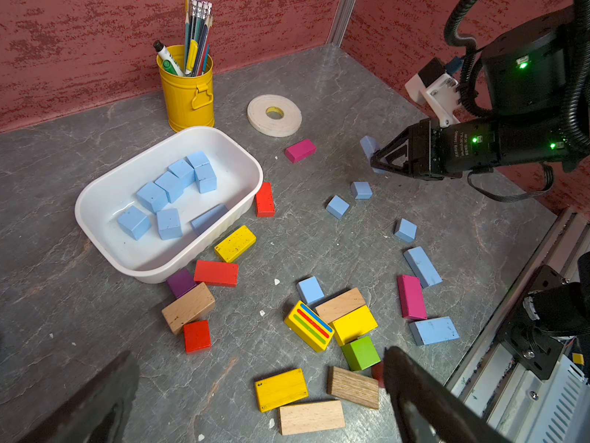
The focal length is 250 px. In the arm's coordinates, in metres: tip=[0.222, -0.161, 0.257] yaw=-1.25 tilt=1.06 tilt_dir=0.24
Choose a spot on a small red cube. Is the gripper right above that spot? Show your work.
Small red cube: pixel (198, 342)
Where the gripper would land: (234, 383)
Gap right in the picture ≈ -0.045 m
Gap up in the picture ≈ 0.038 m
Picture right, in the arm's axes = (cos(yaw), sin(yaw)) = (cos(-1.25), sin(-1.25)) = (0.315, -0.949)
Picture up, in the arm's axes = (-sin(yaw), cos(yaw)) = (0.949, 0.315)
Move = gap right * picture right + gap up * picture up = -0.045 * (0.315, -0.949) + 0.038 * (0.949, 0.315) = (0.022, 0.055) m
New position = tip + move = (0.222, -0.161) + (0.022, 0.055) = (0.244, -0.106) m
Length of the move = sqrt(0.022^2 + 0.055^2) = 0.059 m
Lined up (within 0.02 m)? 0.059 >= 0.02, so no
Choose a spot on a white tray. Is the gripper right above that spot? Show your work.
White tray: pixel (149, 259)
Where the gripper would land: (234, 383)
Gap right in the picture ≈ -0.130 m
Gap up in the picture ≈ 0.143 m
Picture right, in the arm's axes = (cos(yaw), sin(yaw)) = (cos(-1.25), sin(-1.25)) = (0.315, -0.949)
Picture up, in the arm's axes = (-sin(yaw), cos(yaw)) = (0.949, 0.315)
Move = gap right * picture right + gap up * picture up = -0.130 * (0.315, -0.949) + 0.143 * (0.949, 0.315) = (0.095, 0.168) m
New position = tip + move = (0.222, -0.161) + (0.095, 0.168) = (0.317, 0.007) m
Length of the move = sqrt(0.095^2 + 0.168^2) = 0.193 m
Lined up (within 0.02 m)? 0.193 >= 0.02, so no
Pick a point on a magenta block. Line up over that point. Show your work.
Magenta block: pixel (409, 283)
Where the gripper would land: (234, 383)
Gap right in the picture ≈ 0.262 m
Gap up in the picture ≈ 0.120 m
Picture right, in the arm's axes = (cos(yaw), sin(yaw)) = (cos(-1.25), sin(-1.25)) = (0.315, -0.949)
Picture up, in the arm's axes = (-sin(yaw), cos(yaw)) = (0.949, 0.315)
Move = gap right * picture right + gap up * picture up = 0.262 * (0.315, -0.949) + 0.120 * (0.949, 0.315) = (0.196, -0.211) m
New position = tip + move = (0.222, -0.161) + (0.196, -0.211) = (0.418, -0.372) m
Length of the move = sqrt(0.196^2 + (-0.211)^2) = 0.288 m
Already lined up (within 0.02 m)? 0.288 >= 0.02, so no
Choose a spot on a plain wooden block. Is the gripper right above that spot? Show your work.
Plain wooden block: pixel (309, 417)
Where the gripper would land: (234, 383)
Gap right in the picture ≈ 0.086 m
Gap up in the picture ≈ -0.032 m
Picture right, in the arm's axes = (cos(yaw), sin(yaw)) = (cos(-1.25), sin(-1.25)) = (0.315, -0.949)
Picture up, in the arm's axes = (-sin(yaw), cos(yaw)) = (0.949, 0.315)
Move = gap right * picture right + gap up * picture up = 0.086 * (0.315, -0.949) + (-0.032) * (0.949, 0.315) = (-0.003, -0.092) m
New position = tip + move = (0.222, -0.161) + (-0.003, -0.092) = (0.219, -0.253) m
Length of the move = sqrt((-0.003)^2 + (-0.092)^2) = 0.092 m
Lined up (within 0.02 m)? 0.092 >= 0.02, so no
